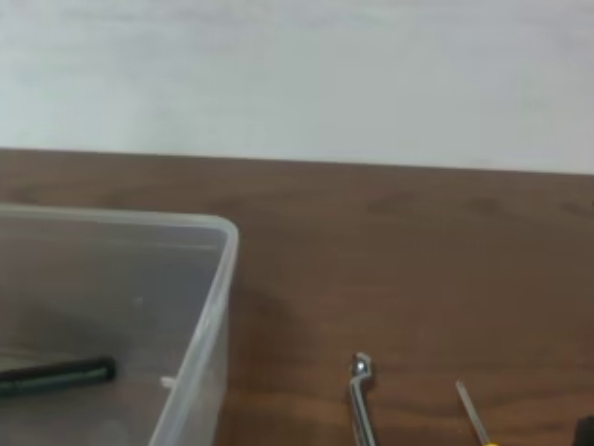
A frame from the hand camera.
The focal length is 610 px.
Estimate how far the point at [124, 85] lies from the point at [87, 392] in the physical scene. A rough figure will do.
Close to 36 centimetres.
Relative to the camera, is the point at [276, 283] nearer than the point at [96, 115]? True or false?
True.
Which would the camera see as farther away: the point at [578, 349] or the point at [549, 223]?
It's the point at [549, 223].
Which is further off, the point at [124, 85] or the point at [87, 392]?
Farther: the point at [124, 85]
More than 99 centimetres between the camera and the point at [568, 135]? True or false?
False.
